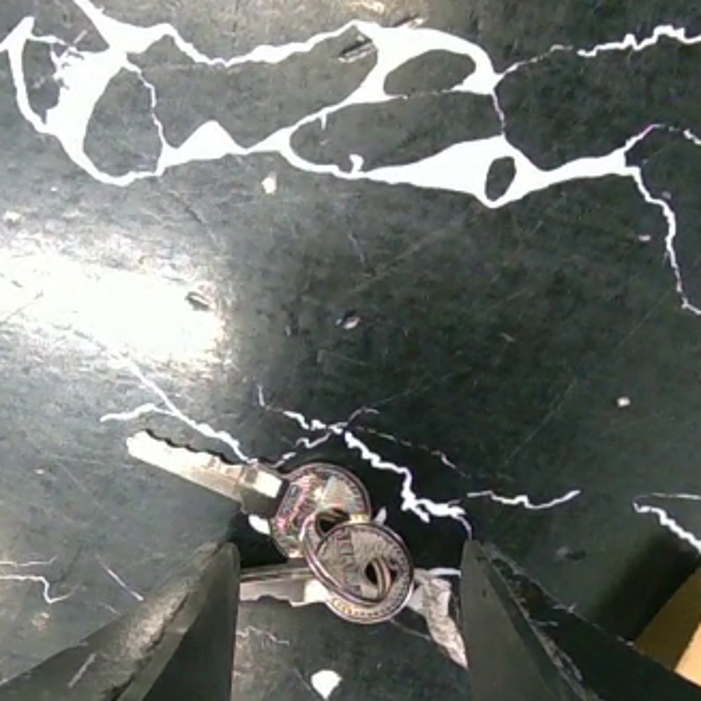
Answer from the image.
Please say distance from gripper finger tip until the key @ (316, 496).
0.011 m.
